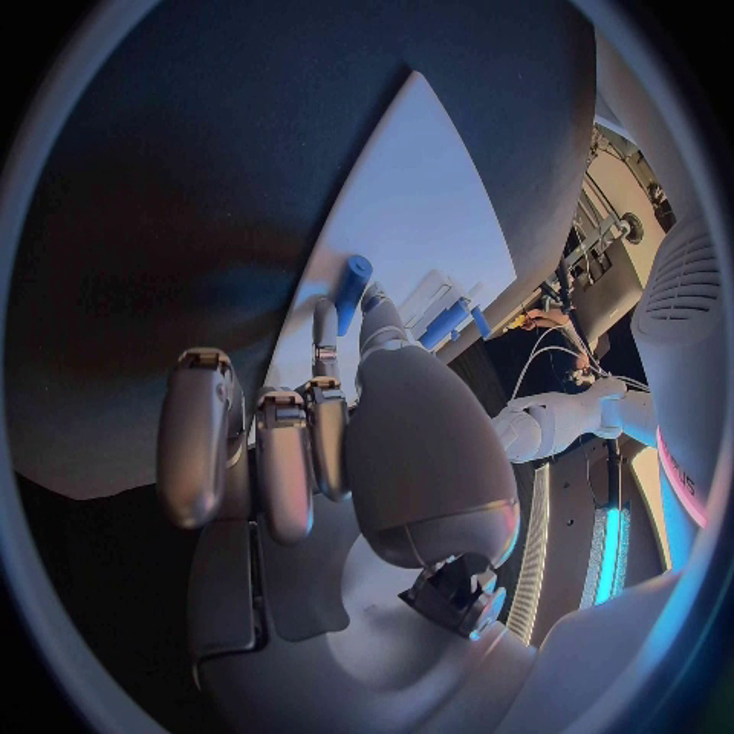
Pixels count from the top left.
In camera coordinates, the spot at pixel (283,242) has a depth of 0.085 m.
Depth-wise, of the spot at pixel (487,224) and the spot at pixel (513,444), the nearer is the spot at pixel (487,224).
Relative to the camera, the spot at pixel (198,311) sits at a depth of 0.085 m.
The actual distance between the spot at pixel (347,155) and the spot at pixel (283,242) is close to 0.042 m.
